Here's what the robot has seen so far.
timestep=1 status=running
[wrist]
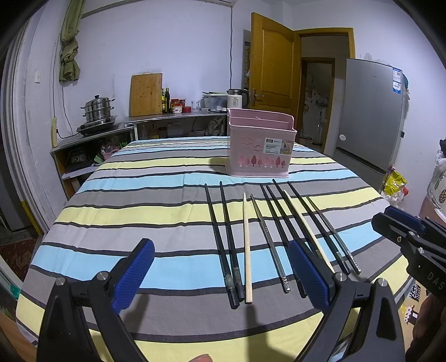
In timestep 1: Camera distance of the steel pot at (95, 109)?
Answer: Looks like 97.2cm.
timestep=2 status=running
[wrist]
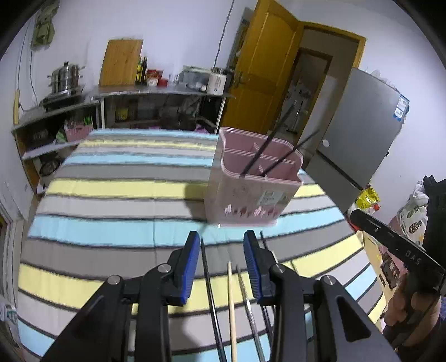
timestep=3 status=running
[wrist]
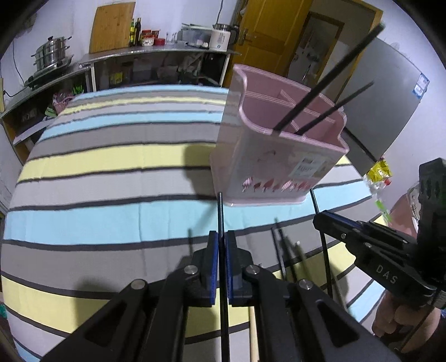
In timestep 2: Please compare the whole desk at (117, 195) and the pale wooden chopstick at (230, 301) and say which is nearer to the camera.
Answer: That's the pale wooden chopstick.
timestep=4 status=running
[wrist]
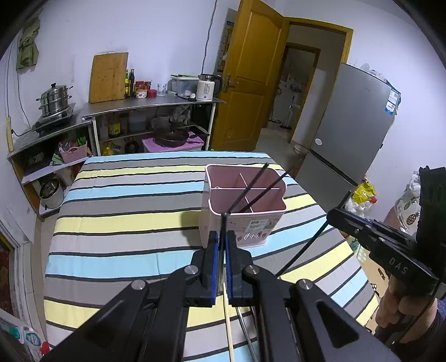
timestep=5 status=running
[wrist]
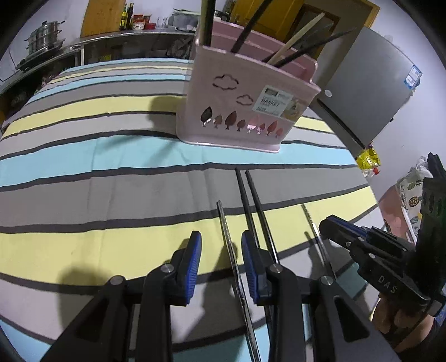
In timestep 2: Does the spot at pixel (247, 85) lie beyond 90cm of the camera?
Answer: yes
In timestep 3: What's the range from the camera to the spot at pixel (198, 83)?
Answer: It's about 130.8cm away.
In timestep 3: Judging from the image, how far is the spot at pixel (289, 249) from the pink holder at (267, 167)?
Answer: Just about 10.7cm.
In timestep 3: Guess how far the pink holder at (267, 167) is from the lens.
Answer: Looks like 17.0cm.
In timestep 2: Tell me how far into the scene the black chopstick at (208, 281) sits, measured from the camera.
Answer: Depth: 21.8cm.
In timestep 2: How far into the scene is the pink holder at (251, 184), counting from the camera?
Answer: The pink holder at (251, 184) sits about 24.7cm away.
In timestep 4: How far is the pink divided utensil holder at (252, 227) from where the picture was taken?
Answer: I'd estimate 30.7cm.
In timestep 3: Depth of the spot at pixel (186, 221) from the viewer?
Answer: About 18.4cm.
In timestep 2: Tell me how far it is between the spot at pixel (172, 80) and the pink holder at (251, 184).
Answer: Close to 158.5cm.
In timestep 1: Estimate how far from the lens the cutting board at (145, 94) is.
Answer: It's roughly 134.1cm from the lens.
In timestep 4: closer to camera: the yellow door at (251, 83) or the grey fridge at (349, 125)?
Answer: The grey fridge, it seems.
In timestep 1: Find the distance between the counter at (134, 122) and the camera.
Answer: I'd estimate 109.5cm.
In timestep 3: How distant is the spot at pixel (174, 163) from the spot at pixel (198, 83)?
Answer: 143.0cm or so.
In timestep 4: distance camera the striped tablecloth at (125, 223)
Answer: Roughly 32.6cm from the viewpoint.
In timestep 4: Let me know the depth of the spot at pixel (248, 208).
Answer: Maybe 29.8cm.
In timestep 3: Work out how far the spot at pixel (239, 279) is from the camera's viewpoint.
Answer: The spot at pixel (239, 279) sits about 7.4cm away.
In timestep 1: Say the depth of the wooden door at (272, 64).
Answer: 145.9cm or so.
